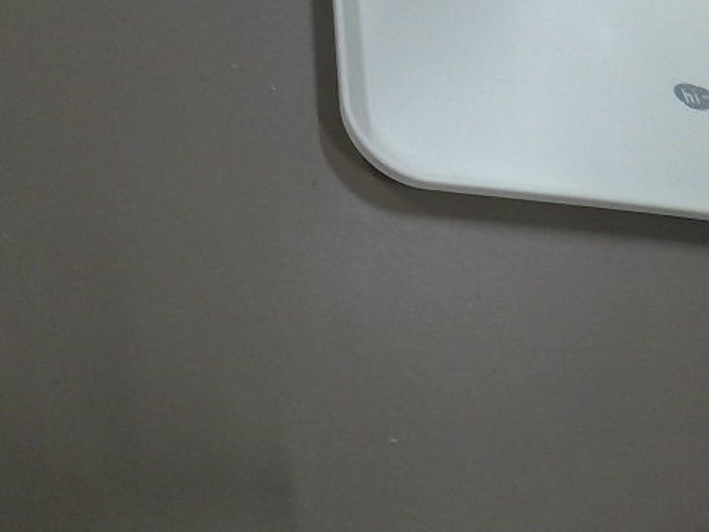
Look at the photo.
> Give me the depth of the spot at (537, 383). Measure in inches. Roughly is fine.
Around 10 inches.
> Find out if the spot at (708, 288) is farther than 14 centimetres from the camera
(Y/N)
Y
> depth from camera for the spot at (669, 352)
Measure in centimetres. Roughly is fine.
The depth is 29 centimetres.
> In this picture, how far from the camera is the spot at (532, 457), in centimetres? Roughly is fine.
About 25 centimetres from the camera.
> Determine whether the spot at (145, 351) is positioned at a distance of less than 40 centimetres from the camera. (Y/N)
Y
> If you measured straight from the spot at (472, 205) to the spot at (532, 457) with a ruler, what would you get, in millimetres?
103 millimetres
